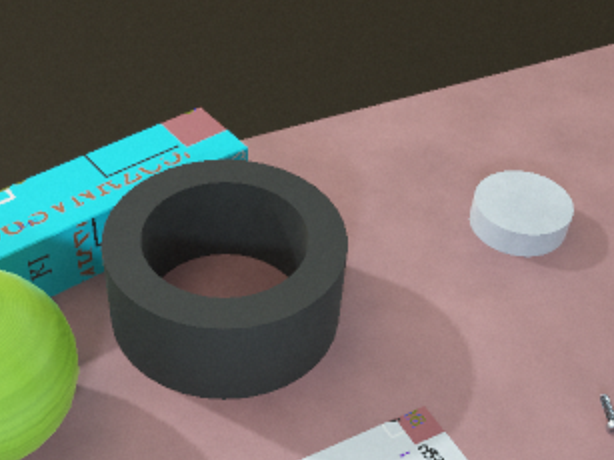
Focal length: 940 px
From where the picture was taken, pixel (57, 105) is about 79.8 inches away.
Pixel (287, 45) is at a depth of 88.4 inches.
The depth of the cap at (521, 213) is 19.6 inches.
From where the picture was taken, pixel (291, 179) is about 18.0 inches away.
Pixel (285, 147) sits 21.8 inches from the camera.
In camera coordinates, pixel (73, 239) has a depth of 17.4 inches.
